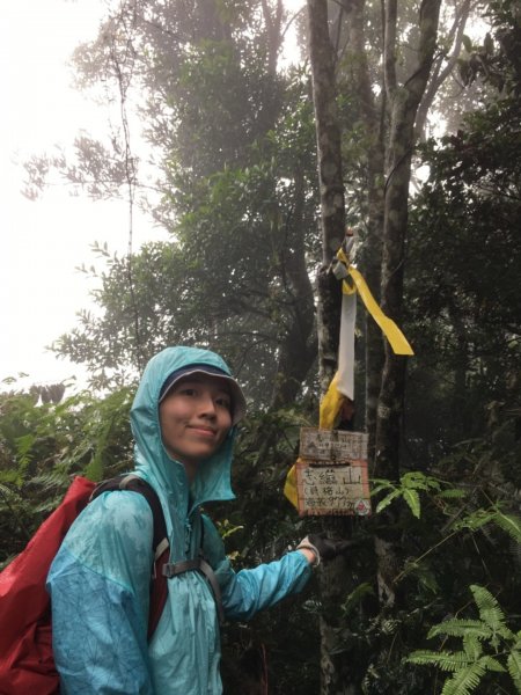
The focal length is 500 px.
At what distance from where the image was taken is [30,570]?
142 centimetres

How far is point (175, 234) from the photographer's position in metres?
10.8

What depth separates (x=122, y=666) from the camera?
1.29m

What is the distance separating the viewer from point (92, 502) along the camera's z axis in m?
1.50

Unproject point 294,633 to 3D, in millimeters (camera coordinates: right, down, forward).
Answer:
(211, 1766, 3086)

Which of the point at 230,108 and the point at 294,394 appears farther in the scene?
the point at 230,108

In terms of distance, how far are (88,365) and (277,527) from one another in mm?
9870

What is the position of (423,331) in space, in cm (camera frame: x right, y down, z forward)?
(168, -16, 514)

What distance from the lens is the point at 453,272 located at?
16.3 feet

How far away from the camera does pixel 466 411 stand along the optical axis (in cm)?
804

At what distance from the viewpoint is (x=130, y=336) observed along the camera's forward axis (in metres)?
11.2

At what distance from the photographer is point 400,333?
2.03 metres

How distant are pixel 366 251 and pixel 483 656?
3.60 meters

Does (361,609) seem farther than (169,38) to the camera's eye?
No

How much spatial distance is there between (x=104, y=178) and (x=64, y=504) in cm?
1677

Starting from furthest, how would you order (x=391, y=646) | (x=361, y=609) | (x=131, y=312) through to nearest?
(x=131, y=312) > (x=361, y=609) > (x=391, y=646)

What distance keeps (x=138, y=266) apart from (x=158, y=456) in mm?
9127

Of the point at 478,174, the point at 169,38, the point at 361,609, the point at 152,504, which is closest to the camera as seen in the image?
the point at 152,504

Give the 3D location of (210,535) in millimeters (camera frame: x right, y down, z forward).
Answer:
(-200, 748, 1982)

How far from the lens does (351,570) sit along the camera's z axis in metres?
2.57

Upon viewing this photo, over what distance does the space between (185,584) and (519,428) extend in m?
2.66

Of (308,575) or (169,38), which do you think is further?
(169,38)

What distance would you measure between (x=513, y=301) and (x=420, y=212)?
1.30m
